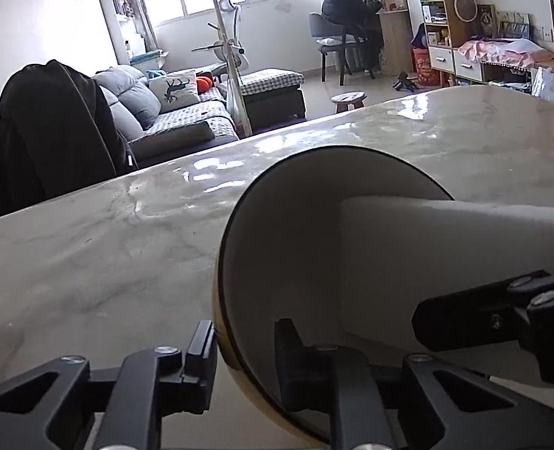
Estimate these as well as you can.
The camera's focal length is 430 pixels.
- Quick one: depth of point (x=100, y=336), in m? No need to be exact. Leave out the unit.
= 0.3
- Estimate the depth separation of point (x=147, y=114) relative to point (x=511, y=438). Report lengths in m. No need to be exact. Leave out the unit.
= 2.6
- Can you tell me whether point (x=21, y=411) or point (x=261, y=93) is closer to the camera?
= point (x=21, y=411)
- Checking: how far is point (x=82, y=33) from my camera right now, in m? No need to be exact. Leave out the unit.
= 2.7
- How far back from the lens is point (x=530, y=79), in m? No need to be exact. Leave out the unit.
= 2.3
- What distance separates point (x=511, y=438) from point (x=100, y=336), in m? No need to be exact. Leave out the unit.
= 0.3
